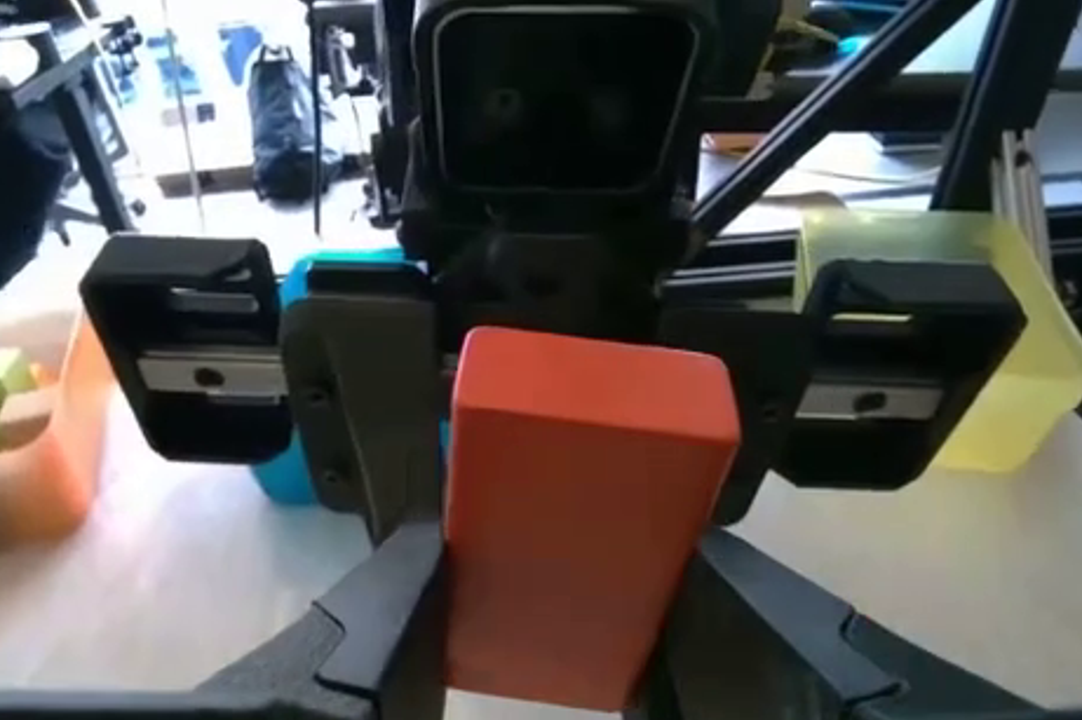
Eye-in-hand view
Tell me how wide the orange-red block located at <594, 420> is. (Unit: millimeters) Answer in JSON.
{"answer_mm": 27}

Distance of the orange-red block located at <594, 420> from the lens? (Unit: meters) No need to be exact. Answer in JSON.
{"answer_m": 0.07}

